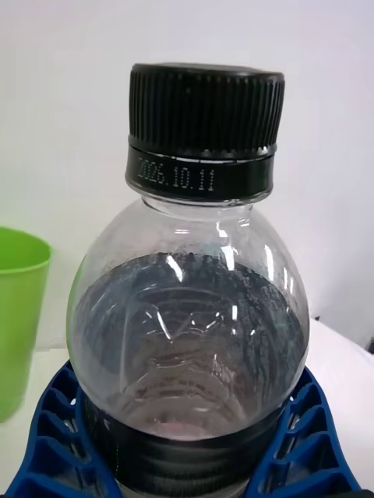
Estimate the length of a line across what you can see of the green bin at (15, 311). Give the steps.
Actual size ≈ 22.9 cm
Edges: (25, 233), (25, 391)
Size in the image = 391 - 233 = 158 px
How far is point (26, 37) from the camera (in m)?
0.38
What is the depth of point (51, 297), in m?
0.53
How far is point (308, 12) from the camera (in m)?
0.56
